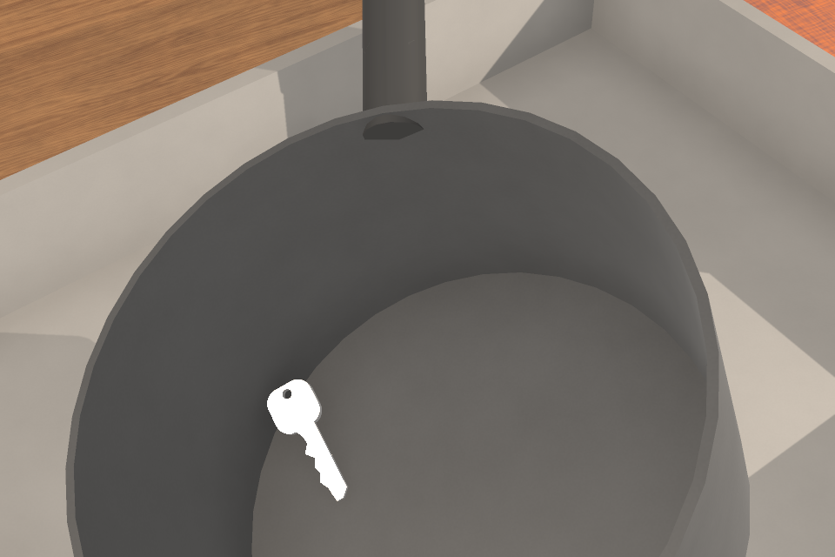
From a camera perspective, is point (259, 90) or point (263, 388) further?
point (259, 90)

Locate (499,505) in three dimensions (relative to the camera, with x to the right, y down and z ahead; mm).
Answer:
(30, 83, 401)

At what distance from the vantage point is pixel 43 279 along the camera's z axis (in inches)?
21.76

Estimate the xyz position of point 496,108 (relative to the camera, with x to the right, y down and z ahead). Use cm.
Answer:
(2.5, -5.3, 34.3)

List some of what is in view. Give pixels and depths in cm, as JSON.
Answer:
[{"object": "key", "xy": [303, 423], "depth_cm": 43.1}]

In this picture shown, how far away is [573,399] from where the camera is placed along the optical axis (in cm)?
41.0

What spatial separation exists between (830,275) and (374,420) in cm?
25.9

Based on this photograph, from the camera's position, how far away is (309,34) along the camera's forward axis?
181.3 cm

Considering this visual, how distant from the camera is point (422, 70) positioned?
370 mm

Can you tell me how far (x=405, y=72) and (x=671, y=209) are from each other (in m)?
0.263

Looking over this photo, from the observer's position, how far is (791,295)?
54.3 centimetres

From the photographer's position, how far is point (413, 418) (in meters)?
0.430

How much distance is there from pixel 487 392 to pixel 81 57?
1.544 meters

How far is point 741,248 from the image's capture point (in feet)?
1.852

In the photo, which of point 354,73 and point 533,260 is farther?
point 354,73

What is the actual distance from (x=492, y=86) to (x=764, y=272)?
202mm

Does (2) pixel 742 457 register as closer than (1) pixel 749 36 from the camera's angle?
Yes

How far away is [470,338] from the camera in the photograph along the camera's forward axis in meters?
0.437
